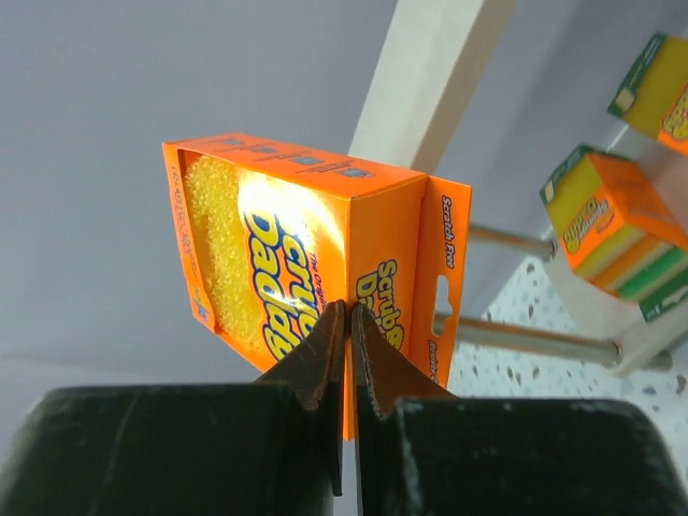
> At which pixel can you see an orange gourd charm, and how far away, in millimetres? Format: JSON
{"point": null, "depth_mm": null}
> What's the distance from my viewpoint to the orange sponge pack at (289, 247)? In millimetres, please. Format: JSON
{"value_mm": 158}
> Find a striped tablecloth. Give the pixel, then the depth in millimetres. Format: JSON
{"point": null, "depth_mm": null}
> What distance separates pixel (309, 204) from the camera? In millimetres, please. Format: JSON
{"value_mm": 143}
